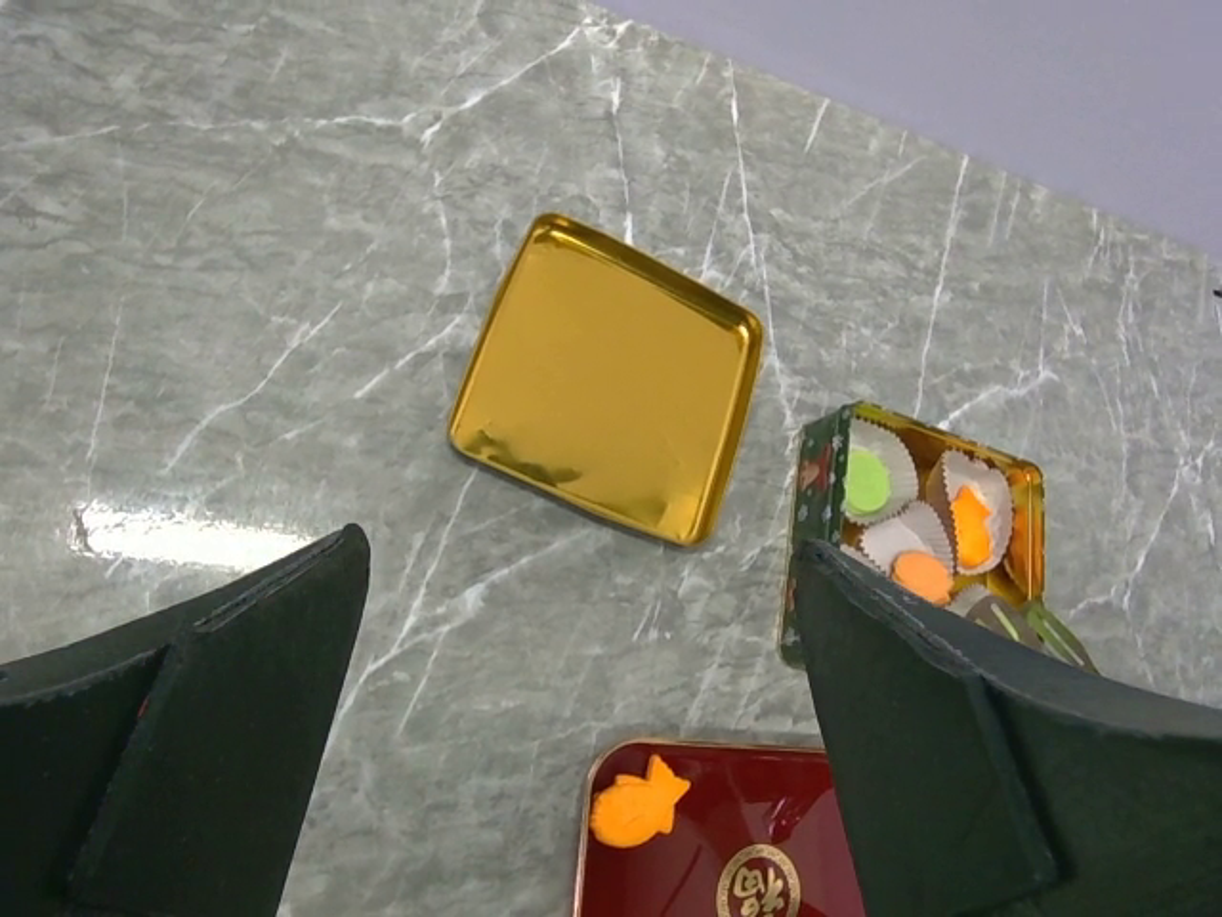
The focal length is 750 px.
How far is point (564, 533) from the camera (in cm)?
44.6
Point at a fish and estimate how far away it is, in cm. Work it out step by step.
Location: (634, 810)
Edges: (602, 841), (674, 776)
Apparent size = √((674 − 602)² + (841 − 776)²) = 97 px
Physical size ≈ 5.4 cm
Depth = focal length × physical size ÷ apparent size = 750 × 5.4 ÷ 97 = 41.8 cm
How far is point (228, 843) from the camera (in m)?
0.097
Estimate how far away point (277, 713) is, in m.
0.110
